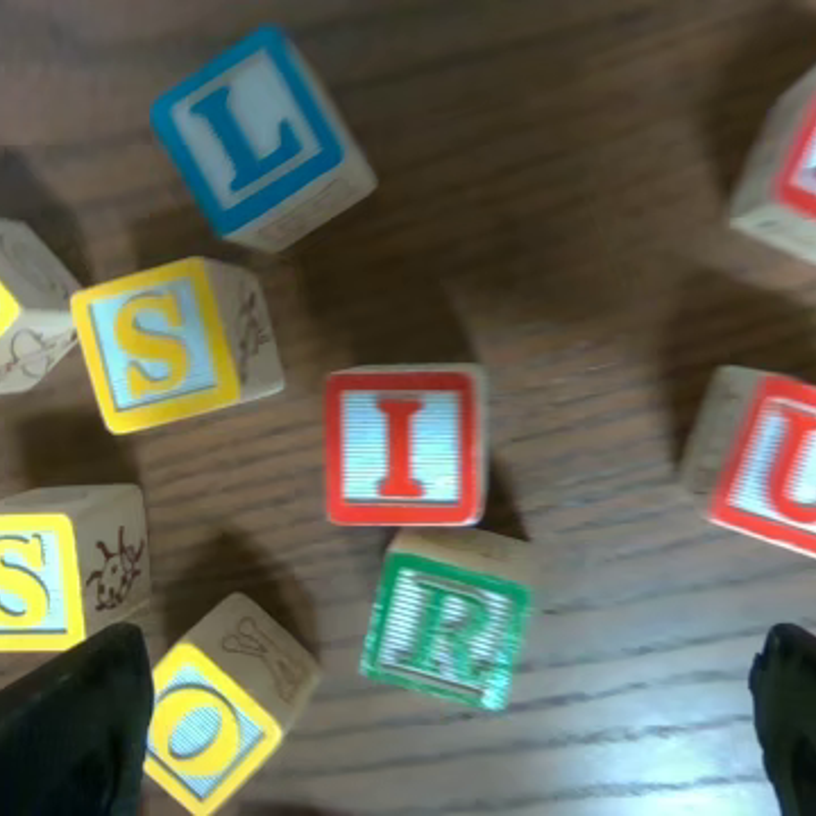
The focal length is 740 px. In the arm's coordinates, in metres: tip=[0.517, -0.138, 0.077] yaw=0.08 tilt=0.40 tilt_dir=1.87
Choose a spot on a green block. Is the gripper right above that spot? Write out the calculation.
Green block: at (447, 624)
Spot straight below the gripper: (463, 564)
Gap right in the image ~ -0.003 m
Gap up in the image ~ -0.012 m
Image right, in the arm's axes = (cos(yaw), sin(yaw)) = (cos(0.08), sin(0.08)) = (0.997, 0.080)
Image up, in the arm's axes = (-sin(yaw), cos(yaw)) = (-0.080, 0.997)
Move = gap right * image right + gap up * image up = -0.003 * (0.997, 0.080) + (-0.012) * (-0.080, 0.997) = (-0.002, -0.012) m
Target = tip + move = (0.517, -0.138) + (-0.002, -0.012) = (0.515, -0.150) m
Distance to move = sqrt((-0.002)**2 + (-0.012)**2) = 0.012 m
Lined up (within 0.02 m)? 0.012 < 0.02, so yes
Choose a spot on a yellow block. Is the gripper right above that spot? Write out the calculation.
Yellow block: at (150, 320)
Spot straight below the gripper: (463, 564)
Gap right in the image ~ -0.063 m
Gap up in the image ~ 0.047 m
Image right, in the arm's axes = (cos(yaw), sin(yaw)) = (cos(0.08), sin(0.08)) = (0.997, 0.080)
Image up, in the arm's axes = (-sin(yaw), cos(yaw)) = (-0.080, 0.997)
Move = gap right * image right + gap up * image up = -0.063 * (0.997, 0.080) + 0.047 * (-0.080, 0.997) = (-0.067, 0.042) m
Target = tip + move = (0.517, -0.138) + (-0.067, 0.042) = (0.450, -0.096) m
Distance to move = sqrt((-0.067)**2 + 0.042**2) = 0.079 m
Lined up (within 0.02 m)? 0.079 >= 0.02, so no
